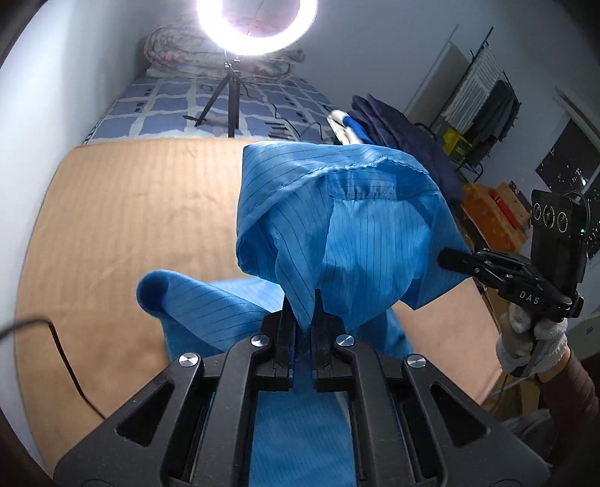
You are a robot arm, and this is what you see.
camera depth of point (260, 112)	68.3 centimeters
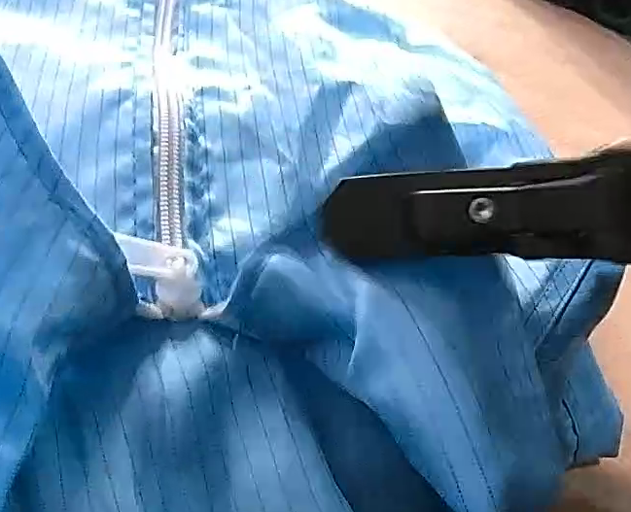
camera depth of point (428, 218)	12.6 centimeters
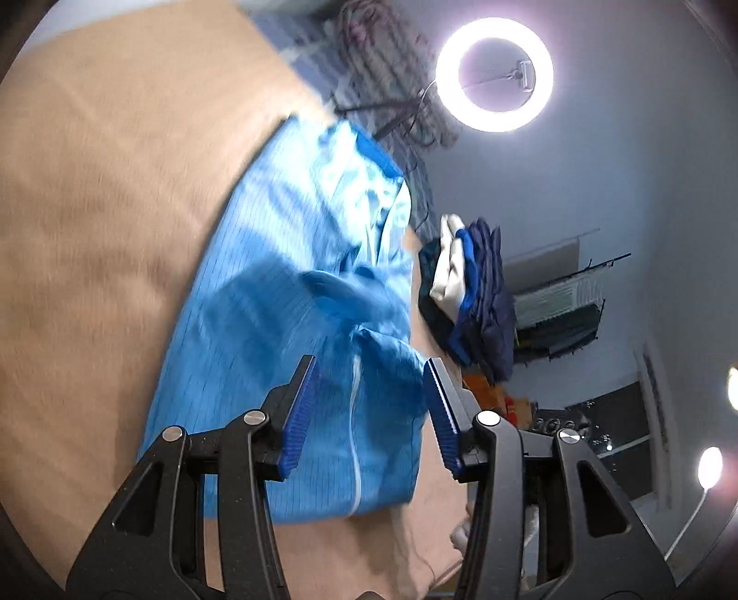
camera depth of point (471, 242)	58.5 centimeters
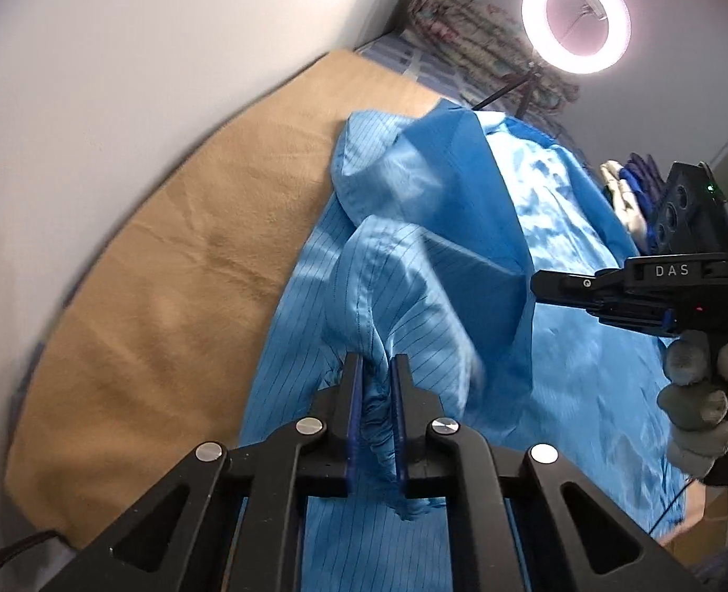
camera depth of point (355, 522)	12.8 centimeters
